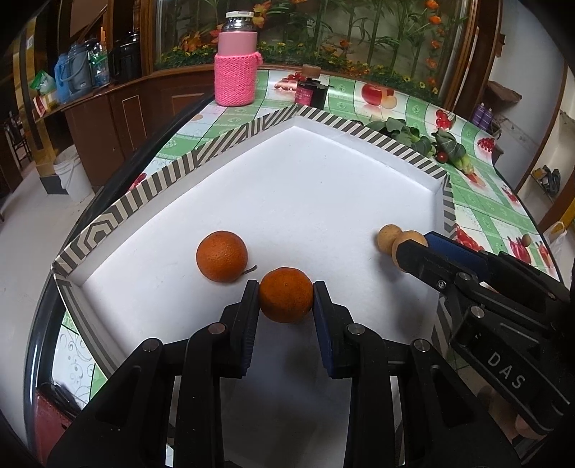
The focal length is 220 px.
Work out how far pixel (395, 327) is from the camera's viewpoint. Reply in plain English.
Maybe 13 cm.
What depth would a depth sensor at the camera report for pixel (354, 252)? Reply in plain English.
The camera is 16 cm from pixel (354, 252).
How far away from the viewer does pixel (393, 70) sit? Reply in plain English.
Pixel (393, 70) sits about 91 cm away.
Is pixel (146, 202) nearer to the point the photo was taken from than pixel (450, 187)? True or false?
true
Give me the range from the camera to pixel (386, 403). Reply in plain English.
About 4 cm from the camera.
